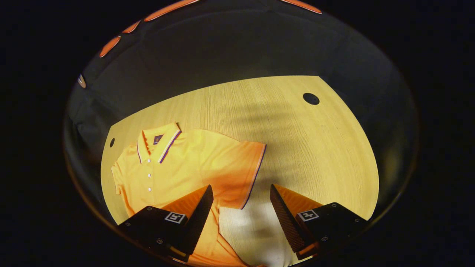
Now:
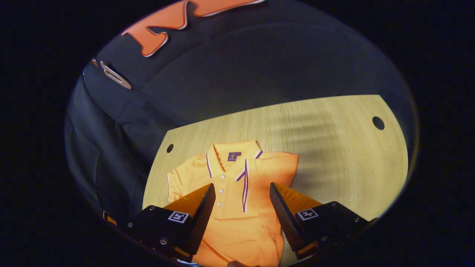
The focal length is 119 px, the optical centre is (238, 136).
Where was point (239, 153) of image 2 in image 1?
[162, 136]
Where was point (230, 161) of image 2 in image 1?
[155, 144]
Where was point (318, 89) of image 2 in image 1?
[244, 71]
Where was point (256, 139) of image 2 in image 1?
[178, 121]
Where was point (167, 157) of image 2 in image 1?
[111, 151]
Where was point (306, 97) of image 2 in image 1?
[231, 80]
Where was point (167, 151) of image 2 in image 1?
[110, 146]
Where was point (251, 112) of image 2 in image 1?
[178, 98]
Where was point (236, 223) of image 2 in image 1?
hidden
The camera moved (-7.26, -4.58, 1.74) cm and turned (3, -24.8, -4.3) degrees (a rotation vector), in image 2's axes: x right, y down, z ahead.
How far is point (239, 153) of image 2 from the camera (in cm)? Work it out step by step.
Match in image 1: (162, 136)
Lens distortion: too large to triangulate
Estimated depth ~ 31.0 cm
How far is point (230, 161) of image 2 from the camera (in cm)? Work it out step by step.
Match in image 1: (155, 144)
Lens distortion: too large to triangulate
Estimated depth ~ 30.8 cm
